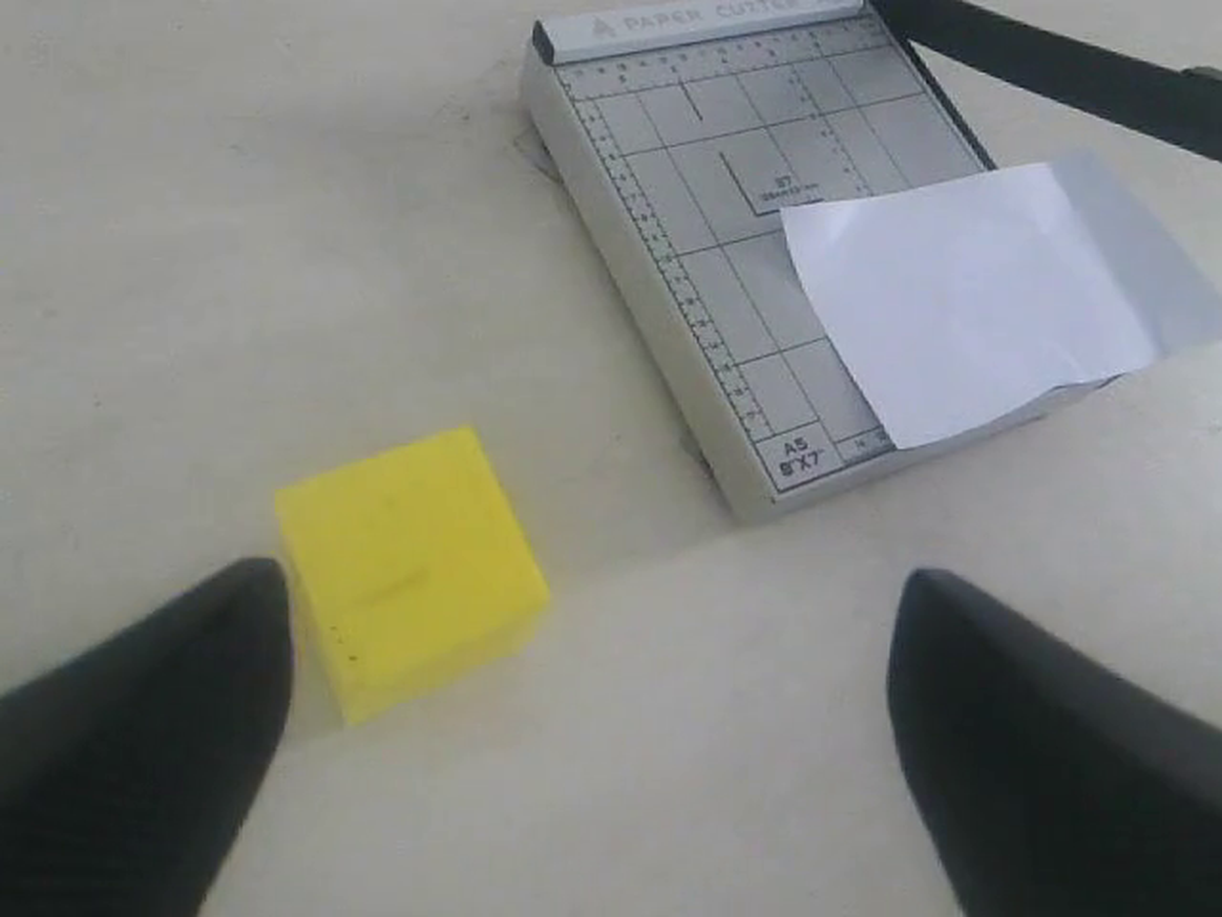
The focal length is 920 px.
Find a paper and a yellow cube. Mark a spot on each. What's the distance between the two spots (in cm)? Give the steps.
Paper: pixel (978, 295), depth ≈ 38.0 cm
Yellow cube: pixel (422, 587), depth ≈ 25.6 cm
Offset in the image plane ≈ 22.7 cm
Depth offset = 38.0 - 25.6 = 12.4 cm
Straight-line distance = √(offset in the image plane² + depth offset²) = √(22.7² + 12.4²) = 25.9 cm
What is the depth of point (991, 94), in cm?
49.8
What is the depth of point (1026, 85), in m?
0.390
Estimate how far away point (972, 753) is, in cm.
10.0
